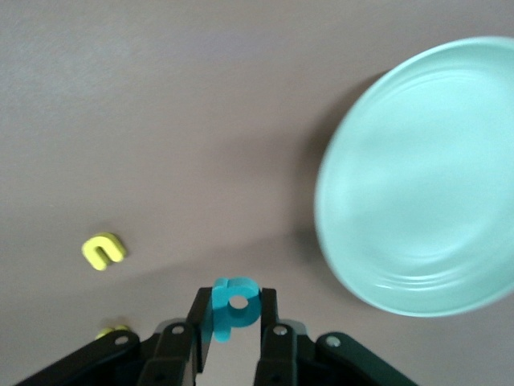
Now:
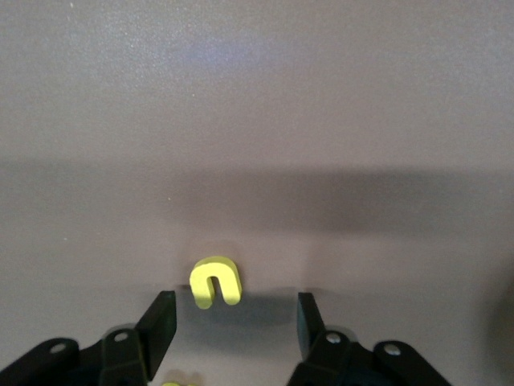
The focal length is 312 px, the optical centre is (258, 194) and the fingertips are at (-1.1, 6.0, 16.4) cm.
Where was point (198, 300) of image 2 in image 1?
[93, 263]
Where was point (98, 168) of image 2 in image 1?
out of view
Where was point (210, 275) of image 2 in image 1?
[95, 246]
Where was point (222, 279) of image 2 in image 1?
[105, 247]
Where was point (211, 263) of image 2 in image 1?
[94, 237]
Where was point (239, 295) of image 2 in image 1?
[122, 255]
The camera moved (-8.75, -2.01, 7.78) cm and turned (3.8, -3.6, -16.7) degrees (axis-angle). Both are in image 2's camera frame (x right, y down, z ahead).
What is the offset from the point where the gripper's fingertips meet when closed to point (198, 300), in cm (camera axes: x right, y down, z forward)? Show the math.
Match in image 1: (93, 263)
Lens distortion: small
With the camera's turn undone = (93, 263) rotated by (-3.8, 3.6, 16.7) degrees = (100, 235)
Disparity in x = 100 - 198 = -98 px
Pixels from centre = 100 - 258 = -158 px
Depth = (focal length · move right - pixels from centre · move ahead) / disparity = (312 · (-8.75) - (-158) · 7.78) / (-98) = (-2730 - (-1229.24)) / (-98) = -1500.76 / (-98) = 15.3 cm
Right of the camera = (x - centre x) · depth / focal length = (198 - 258) · 15.3 / 312 = -2.9 cm
Down from the camera = (y - centre y) · depth / focal length = (300 - 194) · 15.3 / 312 = 5.2 cm
Offset = (right, down, depth) - fingertips = (-2.9, 5.2, 15.3) - (-1.1, 6.0, 16.4) = (-1.8, -0.8, -1.1) cm
If I closed now, would that point be between the fingertips? yes
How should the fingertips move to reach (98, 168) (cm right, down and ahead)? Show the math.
Match in image 1: out of view, so can't triangulate
Depth by eye ≈ 14.8 cm
Right of the camera = (x - centre x) · depth / focal length = (98 - 258) · 14.8 / 312 = -7.6 cm
Down from the camera = (y - centre y) · depth / focal length = (168 - 194) · 14.8 / 312 = -1.2 cm
Offset = (right, down, depth) - fingertips = (-7.6, -1.2, 14.8) - (-1.1, 6.0, 16.4) = (-6.5, -7.2, -1.6) cm
If I closed now, would that point be between the fingertips? no
